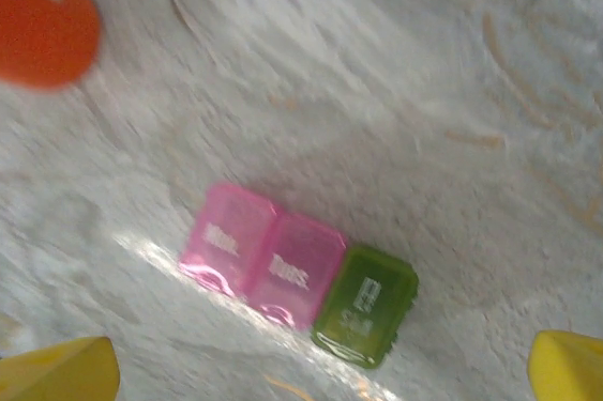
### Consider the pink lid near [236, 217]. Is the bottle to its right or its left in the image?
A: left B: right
A

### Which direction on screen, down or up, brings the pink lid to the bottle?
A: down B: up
B

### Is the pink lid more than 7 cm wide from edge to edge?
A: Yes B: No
B

